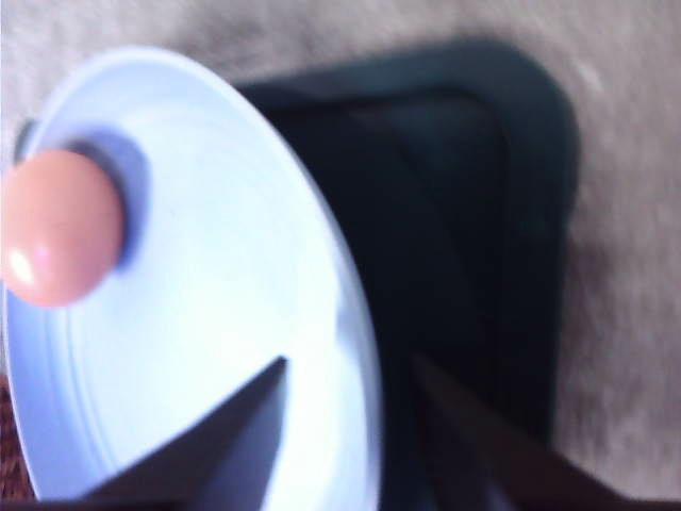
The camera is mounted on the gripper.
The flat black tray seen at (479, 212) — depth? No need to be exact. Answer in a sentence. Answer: The photo places the flat black tray seen at (479, 212) at a depth of 106 mm.
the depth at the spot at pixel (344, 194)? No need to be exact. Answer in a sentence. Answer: Along the camera's viewing axis, the spot at pixel (344, 194) is 127 mm out.
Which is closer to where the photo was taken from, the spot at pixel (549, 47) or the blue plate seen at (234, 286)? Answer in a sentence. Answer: Between the blue plate seen at (234, 286) and the spot at pixel (549, 47), the nearer to the camera turns out to be the spot at pixel (549, 47).
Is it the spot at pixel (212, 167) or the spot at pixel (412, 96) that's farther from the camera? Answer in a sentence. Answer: Given the spot at pixel (212, 167) and the spot at pixel (412, 96), the farther one from the lens is the spot at pixel (212, 167).
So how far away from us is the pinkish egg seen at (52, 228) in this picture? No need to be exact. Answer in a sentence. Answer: In this image, the depth of the pinkish egg seen at (52, 228) is roughly 153 mm.
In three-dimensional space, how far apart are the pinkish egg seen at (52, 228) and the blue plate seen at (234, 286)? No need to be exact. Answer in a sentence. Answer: Between the pinkish egg seen at (52, 228) and the blue plate seen at (234, 286), the distance is 62 mm.
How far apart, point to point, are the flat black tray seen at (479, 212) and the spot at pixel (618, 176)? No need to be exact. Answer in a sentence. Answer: The vector from the flat black tray seen at (479, 212) to the spot at pixel (618, 176) has a length of 27 mm.
